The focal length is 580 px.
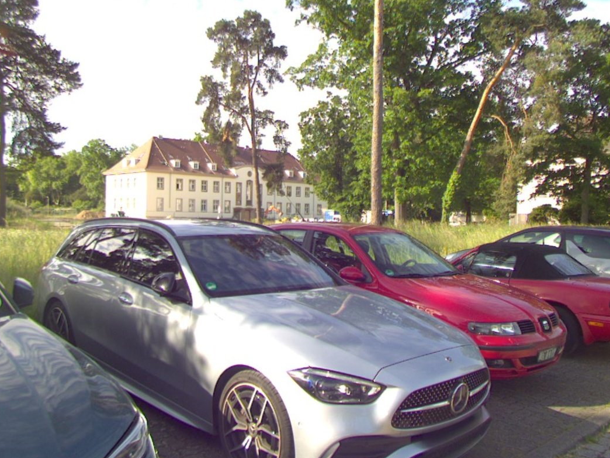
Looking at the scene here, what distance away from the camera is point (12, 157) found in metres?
44.3

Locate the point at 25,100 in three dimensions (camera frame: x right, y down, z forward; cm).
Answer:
(-2286, -1007, 4582)

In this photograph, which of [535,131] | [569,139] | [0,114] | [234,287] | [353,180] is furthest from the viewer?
[353,180]

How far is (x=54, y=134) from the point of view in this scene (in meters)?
46.3

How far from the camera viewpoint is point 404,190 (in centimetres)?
4948

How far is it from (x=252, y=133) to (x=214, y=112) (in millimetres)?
4512

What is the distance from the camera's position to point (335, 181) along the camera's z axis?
77488 mm

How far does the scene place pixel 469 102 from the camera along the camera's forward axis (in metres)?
51.8

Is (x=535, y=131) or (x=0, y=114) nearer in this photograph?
(x=0, y=114)

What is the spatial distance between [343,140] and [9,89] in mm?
44966

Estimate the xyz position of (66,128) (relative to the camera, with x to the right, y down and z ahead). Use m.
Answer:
(-19.82, -7.94, 46.68)

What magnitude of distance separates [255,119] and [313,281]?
5671 cm

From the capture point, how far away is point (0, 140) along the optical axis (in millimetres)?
42034

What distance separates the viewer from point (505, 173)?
47.1m

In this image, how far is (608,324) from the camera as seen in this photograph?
6558 mm

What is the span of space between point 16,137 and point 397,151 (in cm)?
3073

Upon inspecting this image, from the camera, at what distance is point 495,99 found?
54.9m

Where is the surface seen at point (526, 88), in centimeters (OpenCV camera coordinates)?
(1710, -1047, 4613)

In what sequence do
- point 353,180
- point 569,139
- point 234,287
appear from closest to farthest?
point 234,287 → point 569,139 → point 353,180

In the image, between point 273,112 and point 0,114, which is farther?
point 273,112

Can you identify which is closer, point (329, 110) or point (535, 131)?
point (535, 131)

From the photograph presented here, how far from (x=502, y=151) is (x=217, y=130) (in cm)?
2732

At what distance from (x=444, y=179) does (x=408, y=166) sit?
796 cm
